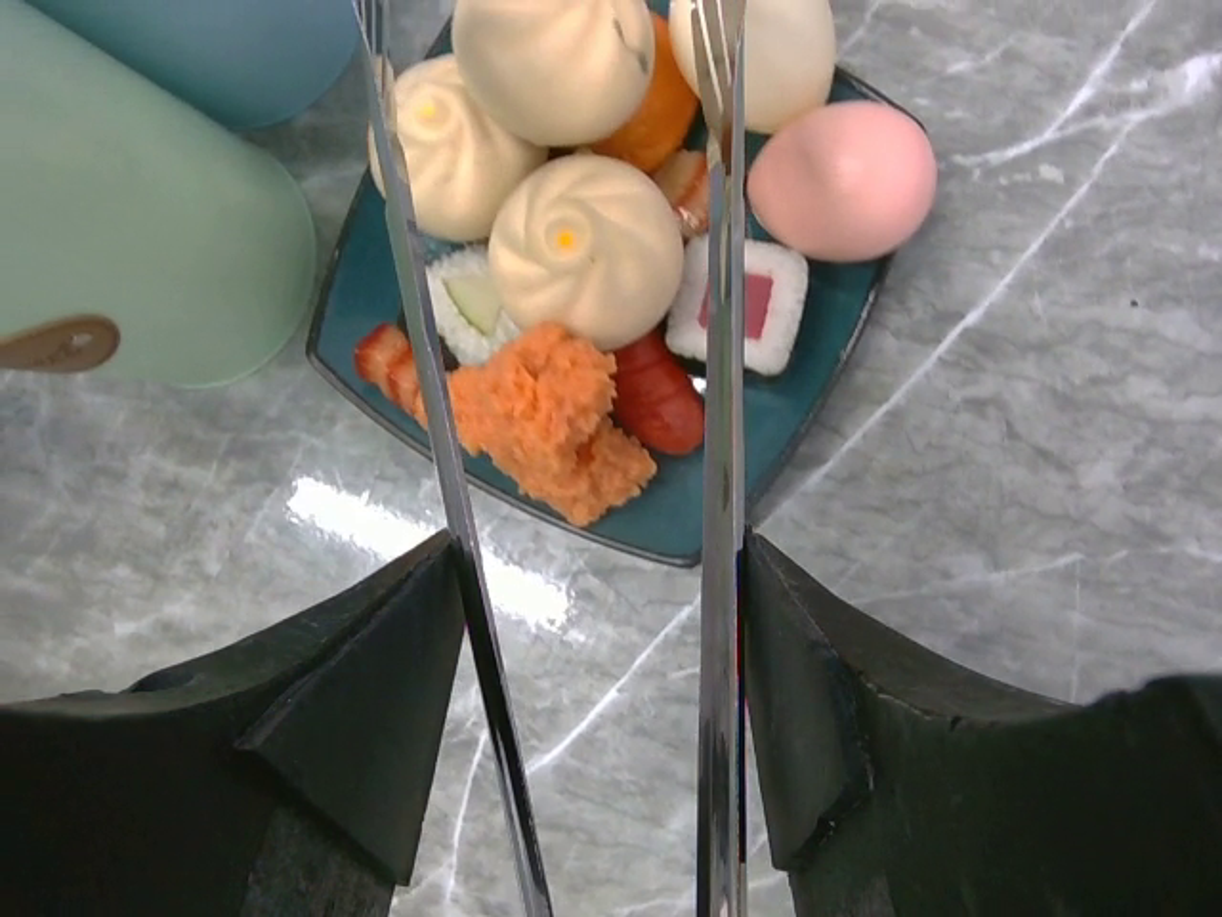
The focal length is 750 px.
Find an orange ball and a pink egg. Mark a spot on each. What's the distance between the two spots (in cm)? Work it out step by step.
Orange ball: pixel (655, 132), depth ≈ 24.9 cm
Pink egg: pixel (842, 182), depth ≈ 21.9 cm
Difference across the image ≈ 6.0 cm
Depth difference = 24.9 - 21.9 = 3.0 cm
Total distance = sqrt(difference across the image^2 + depth difference^2) = sqrt(6.0^2 + 3.0^2) = 6.7 cm
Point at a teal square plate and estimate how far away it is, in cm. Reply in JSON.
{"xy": [655, 526], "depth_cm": 26.0}
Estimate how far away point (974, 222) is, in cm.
26.5
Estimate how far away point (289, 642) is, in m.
0.089
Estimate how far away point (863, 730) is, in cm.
6.6
